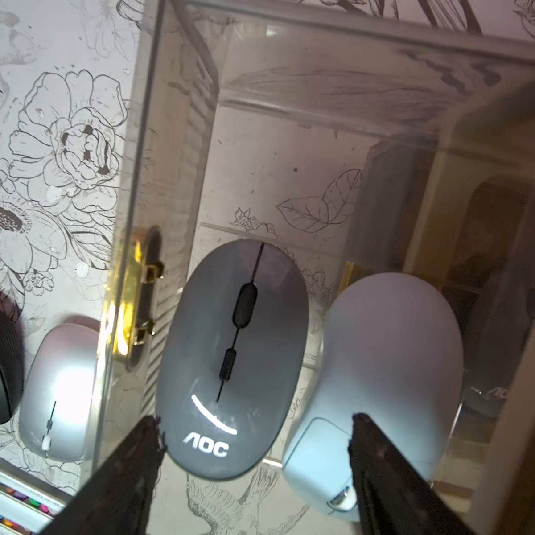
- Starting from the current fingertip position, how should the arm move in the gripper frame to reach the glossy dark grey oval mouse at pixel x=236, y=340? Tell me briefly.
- 0.8 cm left, 0.6 cm up and 3.5 cm forward.
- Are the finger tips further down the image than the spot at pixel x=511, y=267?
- Yes.
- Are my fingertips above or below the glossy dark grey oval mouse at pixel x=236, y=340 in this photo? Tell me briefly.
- The fingertips appear below the glossy dark grey oval mouse at pixel x=236, y=340 in the photo.
